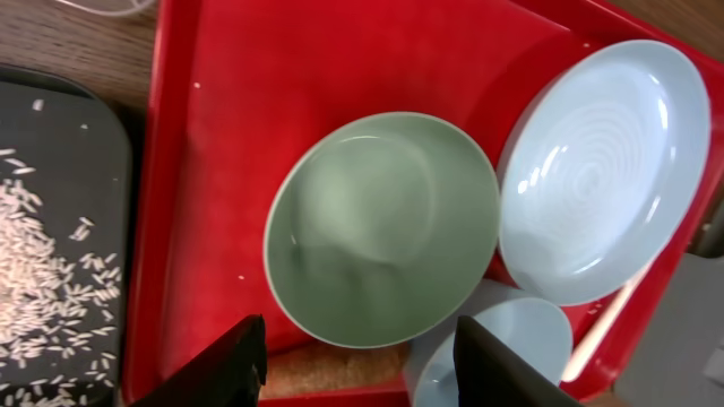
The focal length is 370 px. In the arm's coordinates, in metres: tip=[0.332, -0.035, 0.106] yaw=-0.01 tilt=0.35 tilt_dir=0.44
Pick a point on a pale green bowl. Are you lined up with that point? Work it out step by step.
Pale green bowl: pixel (380, 236)
Going straight down, the gripper lands at: (296, 207)
Offset right in the image: about 0.050 m
Offset up in the image: about -0.024 m
Image right, in the arm's axes = (cos(yaw), sin(yaw)) = (cos(-0.01), sin(-0.01)) = (1.000, -0.010)
Image up, in the arm's axes = (-sin(yaw), cos(yaw)) = (0.010, 1.000)
Move = offset right * image right + offset up * image up = 0.050 * (1.000, -0.010) + (-0.024) * (0.010, 1.000) = (0.050, -0.025) m
New position = tip + move = (0.332, -0.035) + (0.050, -0.025) = (0.382, -0.060) m
Distance to move = sqrt(0.050^2 + (-0.025)^2) = 0.056 m
Lined up (within 0.02 m)? 0.056 >= 0.02, so no
